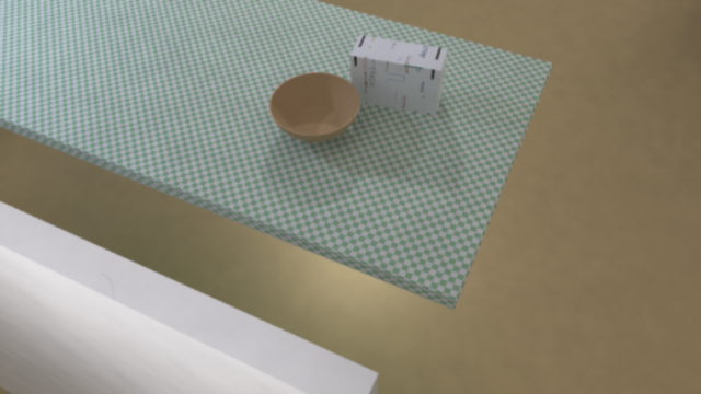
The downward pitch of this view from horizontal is 52°.
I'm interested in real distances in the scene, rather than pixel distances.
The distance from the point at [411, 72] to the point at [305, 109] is 19.3 centimeters.
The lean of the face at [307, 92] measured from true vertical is 38°.
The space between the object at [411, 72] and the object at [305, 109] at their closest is 1.1 centimeters.
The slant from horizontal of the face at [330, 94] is 50°.
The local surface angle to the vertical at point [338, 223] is 90°.
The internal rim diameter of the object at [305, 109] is 14.3 centimeters.
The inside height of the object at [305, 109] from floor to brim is 4.7 centimeters.
